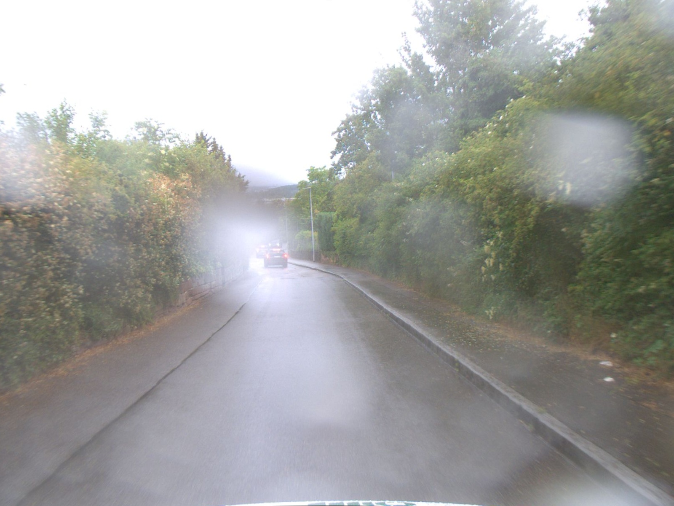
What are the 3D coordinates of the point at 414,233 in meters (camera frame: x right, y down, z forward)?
(2.13, -0.50, 18.77)

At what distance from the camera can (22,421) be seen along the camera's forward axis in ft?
20.6

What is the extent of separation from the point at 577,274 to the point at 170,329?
328 inches

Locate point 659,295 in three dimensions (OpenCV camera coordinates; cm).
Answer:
(336, 43, 715)

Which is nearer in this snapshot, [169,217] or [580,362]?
[580,362]

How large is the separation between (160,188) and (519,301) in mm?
7617

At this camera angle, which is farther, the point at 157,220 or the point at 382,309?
the point at 382,309

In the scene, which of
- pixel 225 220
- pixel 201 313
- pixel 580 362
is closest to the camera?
pixel 580 362

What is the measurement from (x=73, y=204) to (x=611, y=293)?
646 cm

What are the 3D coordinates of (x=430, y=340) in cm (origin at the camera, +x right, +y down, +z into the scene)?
(155, 138, 1138)

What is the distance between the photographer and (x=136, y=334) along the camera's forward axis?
12891mm

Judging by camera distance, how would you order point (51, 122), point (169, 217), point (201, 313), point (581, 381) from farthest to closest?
point (201, 313), point (169, 217), point (51, 122), point (581, 381)

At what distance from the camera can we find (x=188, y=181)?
53.8 ft

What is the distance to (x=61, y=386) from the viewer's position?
8353 millimetres

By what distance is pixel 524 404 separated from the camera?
640 centimetres

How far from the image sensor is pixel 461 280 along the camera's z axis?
47.9ft

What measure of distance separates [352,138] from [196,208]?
19.3m

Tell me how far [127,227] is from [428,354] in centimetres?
521

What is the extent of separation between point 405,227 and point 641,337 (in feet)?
41.1

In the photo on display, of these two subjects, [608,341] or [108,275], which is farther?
[108,275]

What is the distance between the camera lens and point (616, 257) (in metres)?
7.79

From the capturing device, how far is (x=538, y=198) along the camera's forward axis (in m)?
9.62

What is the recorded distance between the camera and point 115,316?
37.0 ft
